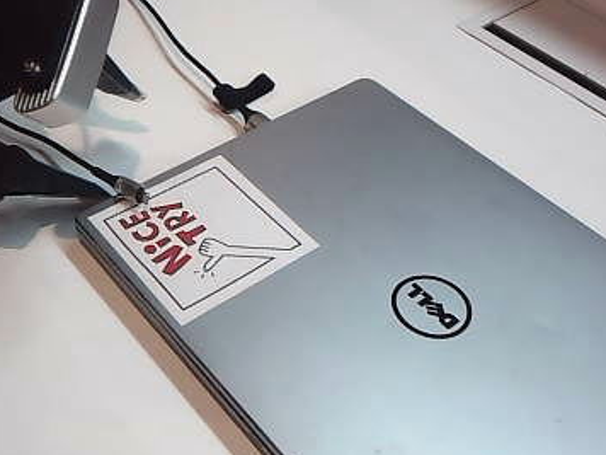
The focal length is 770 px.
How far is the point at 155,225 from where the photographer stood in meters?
0.416

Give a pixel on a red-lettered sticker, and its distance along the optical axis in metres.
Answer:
(203, 230), 0.418 metres

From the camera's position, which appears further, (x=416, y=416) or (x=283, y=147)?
(x=283, y=147)

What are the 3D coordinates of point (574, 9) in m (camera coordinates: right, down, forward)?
(0.221, -0.178, 0.658)

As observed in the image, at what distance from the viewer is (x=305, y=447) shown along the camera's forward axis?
0.336 m

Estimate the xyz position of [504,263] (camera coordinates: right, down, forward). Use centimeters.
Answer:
(10.8, 1.9, 42.5)

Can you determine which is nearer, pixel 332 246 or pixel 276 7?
pixel 332 246

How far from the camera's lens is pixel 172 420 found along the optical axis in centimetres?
35.7

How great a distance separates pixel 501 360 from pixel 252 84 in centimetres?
26.1

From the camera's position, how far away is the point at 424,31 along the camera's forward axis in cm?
61.5

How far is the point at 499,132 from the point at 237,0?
23.5cm

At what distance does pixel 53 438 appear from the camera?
1.126 feet

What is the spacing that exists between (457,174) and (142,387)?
226mm

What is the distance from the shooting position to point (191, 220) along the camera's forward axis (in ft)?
1.383

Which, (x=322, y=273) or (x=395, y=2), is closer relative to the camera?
(x=322, y=273)

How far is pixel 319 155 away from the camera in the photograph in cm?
47.1

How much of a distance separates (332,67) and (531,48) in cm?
16.0

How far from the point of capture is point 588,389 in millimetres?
375
